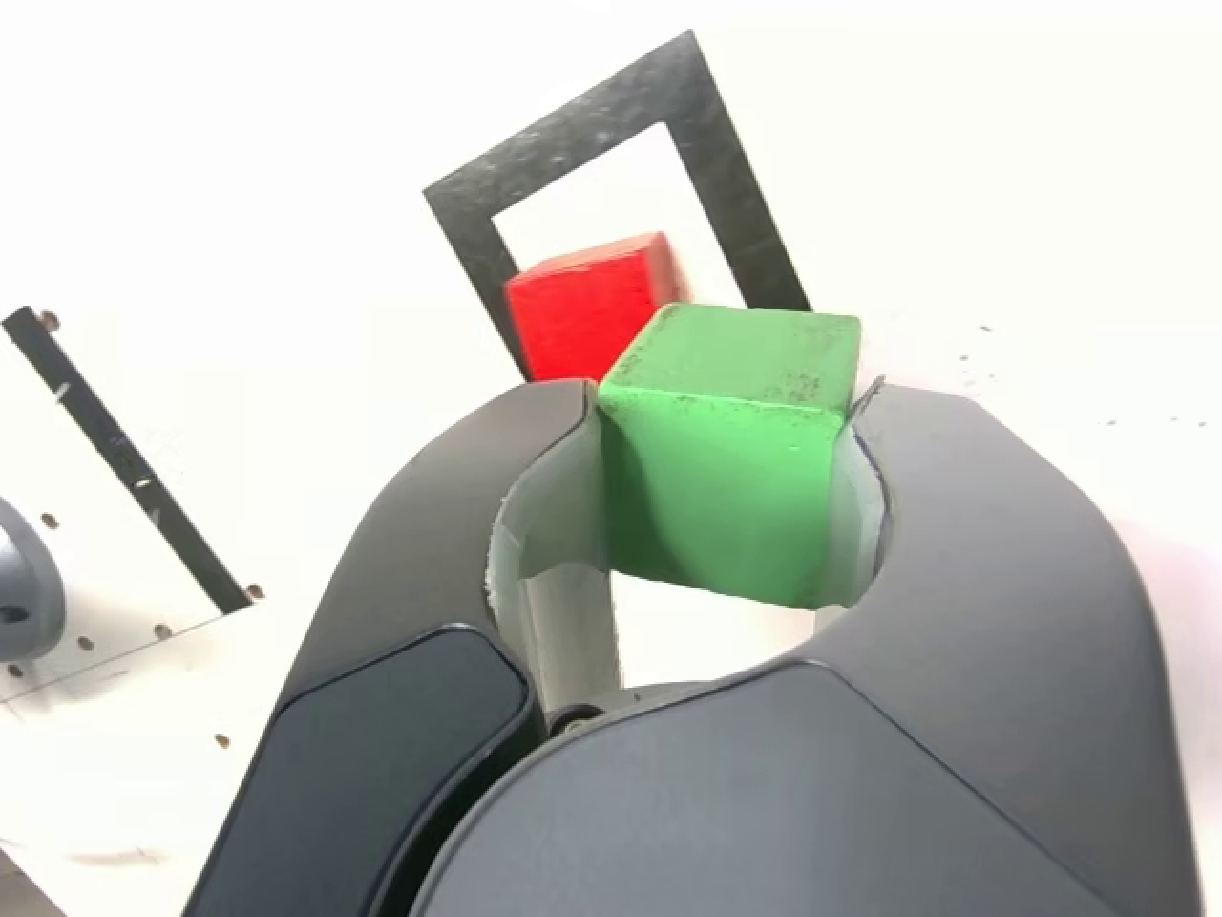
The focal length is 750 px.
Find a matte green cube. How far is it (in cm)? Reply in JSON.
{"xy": [722, 405], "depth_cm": 10.7}
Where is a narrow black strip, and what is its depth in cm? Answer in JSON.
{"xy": [90, 421], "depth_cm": 30.7}
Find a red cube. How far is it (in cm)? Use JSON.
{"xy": [579, 306], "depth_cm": 20.3}
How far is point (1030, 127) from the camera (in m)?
0.198
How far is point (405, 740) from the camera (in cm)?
6.5
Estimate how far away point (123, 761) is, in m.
0.398
